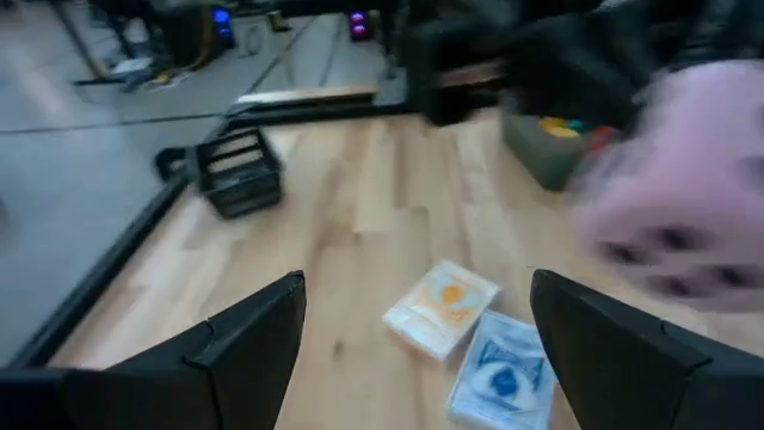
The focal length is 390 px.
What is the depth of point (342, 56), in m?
3.674
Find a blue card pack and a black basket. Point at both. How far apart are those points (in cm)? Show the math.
Blue card pack: at (499, 399), depth ≈ 27.1 cm
Black basket: at (234, 163), depth ≈ 59.0 cm
Difference in the image plane ≈ 37.7 cm
Depth difference = 59.0 - 27.1 = 31.9 cm
Total distance = √(difference in the image plane² + depth difference²) = √(37.7² + 31.9²) = 49.4 cm
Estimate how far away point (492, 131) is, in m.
0.616
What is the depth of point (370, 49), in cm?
377.9
